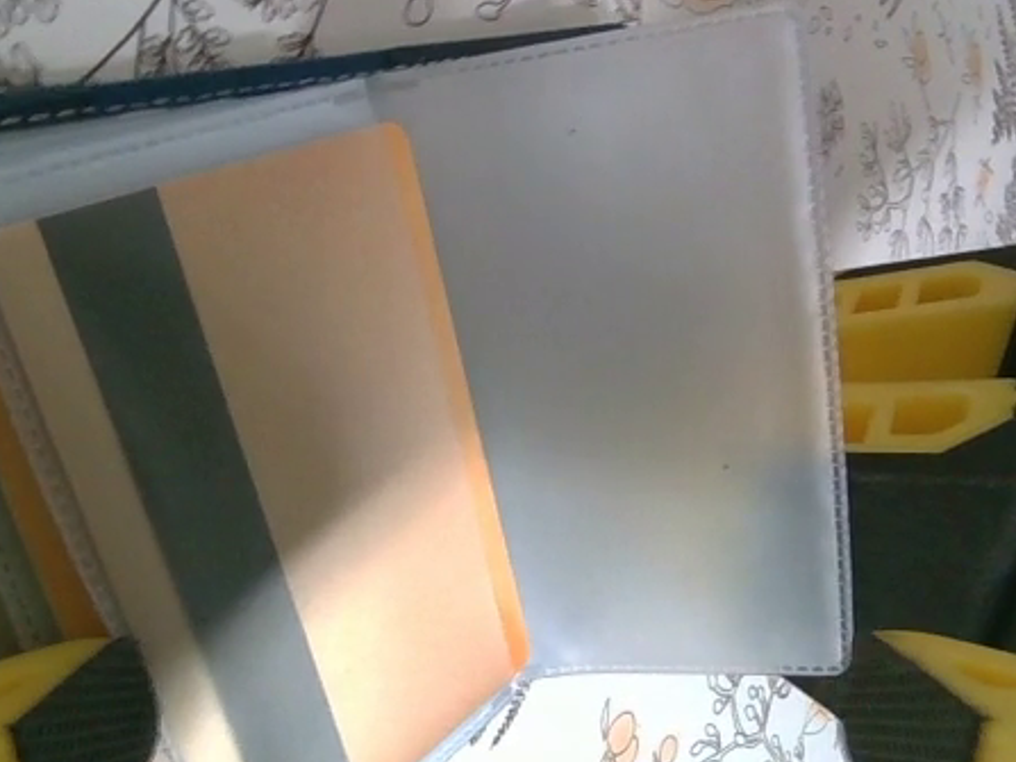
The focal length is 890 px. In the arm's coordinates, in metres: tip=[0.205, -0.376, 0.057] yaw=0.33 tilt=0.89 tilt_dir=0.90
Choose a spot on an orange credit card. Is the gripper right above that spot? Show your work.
Orange credit card: at (360, 490)
Spot straight below the gripper: (332, 618)
Gap right in the image ≈ 0.005 m
Gap up in the image ≈ 0.016 m
Image right, in the arm's axes = (cos(yaw), sin(yaw)) = (cos(0.33), sin(0.33)) = (0.946, 0.324)
Image up, in the arm's axes = (-sin(yaw), cos(yaw)) = (-0.324, 0.946)
Move = gap right * image right + gap up * image up = 0.005 * (0.946, 0.324) + 0.016 * (-0.324, 0.946) = (0.000, 0.017) m
New position = tip + move = (0.205, -0.376) + (0.000, 0.017) = (0.205, -0.359) m
Distance to move = sqrt(0.000^2 + 0.017^2) = 0.017 m
Lined up (within 0.02 m)? 0.017 < 0.02, so yes
